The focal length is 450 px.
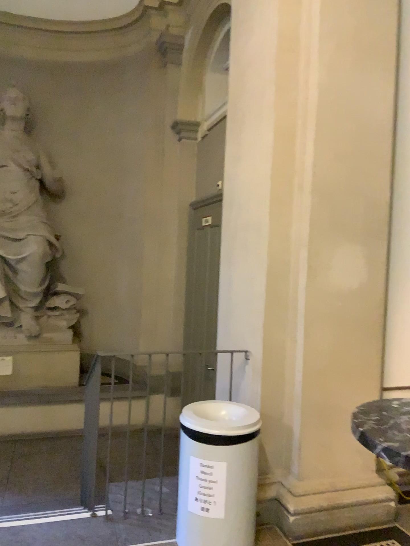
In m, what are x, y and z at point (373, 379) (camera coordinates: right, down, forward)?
(1.07, 0.71, 2.88)

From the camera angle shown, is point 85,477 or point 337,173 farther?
point 85,477

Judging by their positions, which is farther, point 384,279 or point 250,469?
point 384,279

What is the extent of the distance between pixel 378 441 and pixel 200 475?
140 cm

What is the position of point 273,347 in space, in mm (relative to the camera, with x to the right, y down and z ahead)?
(434, 506, 2855)

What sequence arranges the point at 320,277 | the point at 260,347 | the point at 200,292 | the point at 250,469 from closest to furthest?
the point at 250,469, the point at 320,277, the point at 260,347, the point at 200,292

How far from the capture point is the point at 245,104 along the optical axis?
3.20 meters

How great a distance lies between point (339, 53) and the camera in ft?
8.87

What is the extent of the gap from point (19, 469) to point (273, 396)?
280 cm

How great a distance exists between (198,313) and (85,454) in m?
1.90

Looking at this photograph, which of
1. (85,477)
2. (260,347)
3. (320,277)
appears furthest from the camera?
(85,477)

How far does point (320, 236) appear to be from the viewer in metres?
2.70

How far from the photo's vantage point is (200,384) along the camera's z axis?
15.4 ft

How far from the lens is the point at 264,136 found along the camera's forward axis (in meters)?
2.89

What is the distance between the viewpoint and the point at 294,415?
8.91 ft

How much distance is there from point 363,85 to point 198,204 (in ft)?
8.07

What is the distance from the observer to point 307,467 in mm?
2715

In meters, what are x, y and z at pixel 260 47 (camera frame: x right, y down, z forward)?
(0.37, -1.46, 3.02)

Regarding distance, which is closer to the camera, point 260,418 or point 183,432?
point 183,432

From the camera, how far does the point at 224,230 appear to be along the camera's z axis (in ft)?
11.2

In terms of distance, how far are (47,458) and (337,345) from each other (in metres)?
3.34

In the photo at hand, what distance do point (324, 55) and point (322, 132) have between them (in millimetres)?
446

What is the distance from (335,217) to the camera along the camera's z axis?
273 cm
